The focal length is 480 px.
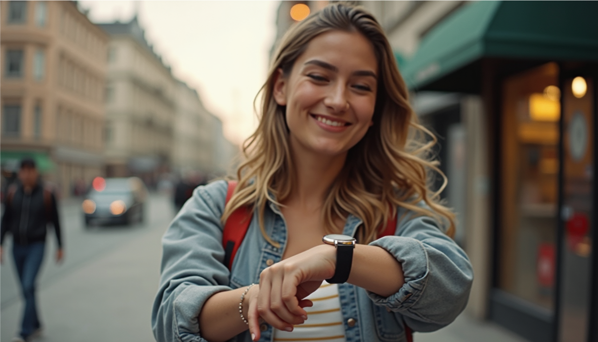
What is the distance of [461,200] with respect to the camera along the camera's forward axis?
7.86m

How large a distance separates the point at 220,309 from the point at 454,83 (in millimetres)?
5366

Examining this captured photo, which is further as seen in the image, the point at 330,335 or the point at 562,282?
the point at 562,282

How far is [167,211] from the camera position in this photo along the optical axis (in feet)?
86.5

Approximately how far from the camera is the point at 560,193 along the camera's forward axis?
4.74 meters

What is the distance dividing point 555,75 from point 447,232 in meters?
4.23

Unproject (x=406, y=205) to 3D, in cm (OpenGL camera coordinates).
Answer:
(35, -11, -154)

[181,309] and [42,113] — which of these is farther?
[42,113]

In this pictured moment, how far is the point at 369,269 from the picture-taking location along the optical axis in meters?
1.18

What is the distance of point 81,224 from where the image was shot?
1719 cm

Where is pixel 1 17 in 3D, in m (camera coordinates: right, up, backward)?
(-1.30, 0.67, -2.08)

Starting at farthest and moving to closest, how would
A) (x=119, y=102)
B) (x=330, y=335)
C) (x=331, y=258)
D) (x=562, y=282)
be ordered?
(x=119, y=102) → (x=562, y=282) → (x=330, y=335) → (x=331, y=258)

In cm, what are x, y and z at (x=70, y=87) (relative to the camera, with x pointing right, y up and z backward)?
(-136, 49, -282)

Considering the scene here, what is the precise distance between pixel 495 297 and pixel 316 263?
548 cm

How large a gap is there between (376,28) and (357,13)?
0.08 meters

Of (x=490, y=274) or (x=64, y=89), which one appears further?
(x=490, y=274)

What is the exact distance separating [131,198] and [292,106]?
17.0m

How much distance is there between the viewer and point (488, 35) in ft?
13.3

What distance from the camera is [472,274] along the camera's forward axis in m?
1.38

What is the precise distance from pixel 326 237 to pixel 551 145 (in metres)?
4.84

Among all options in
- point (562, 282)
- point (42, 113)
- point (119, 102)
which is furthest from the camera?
point (119, 102)

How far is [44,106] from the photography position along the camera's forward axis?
7.95ft

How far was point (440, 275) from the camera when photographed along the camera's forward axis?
4.11ft
